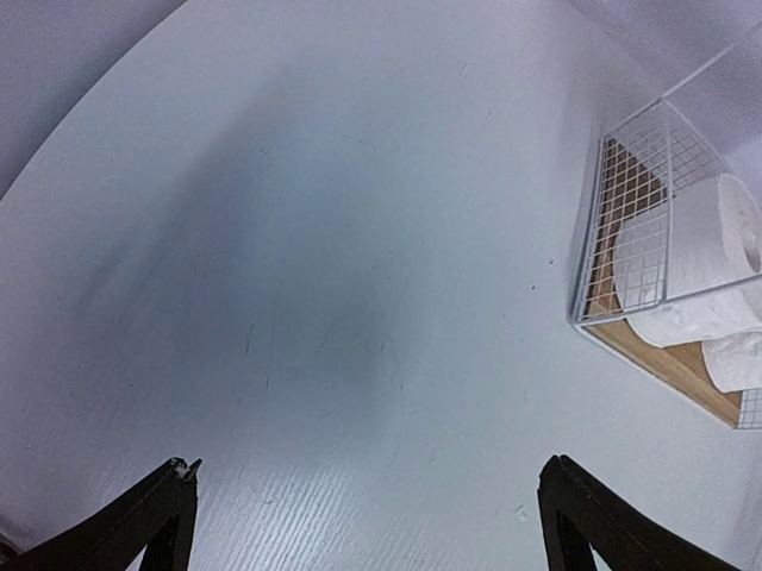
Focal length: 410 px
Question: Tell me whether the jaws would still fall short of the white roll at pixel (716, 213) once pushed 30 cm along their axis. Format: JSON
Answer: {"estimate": false}

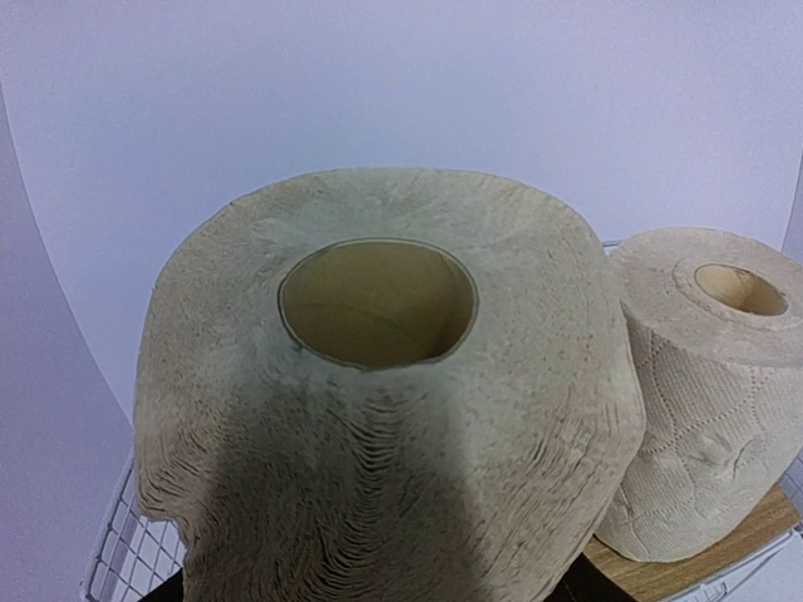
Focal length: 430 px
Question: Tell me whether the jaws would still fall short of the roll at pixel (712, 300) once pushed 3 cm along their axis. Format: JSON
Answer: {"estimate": true}

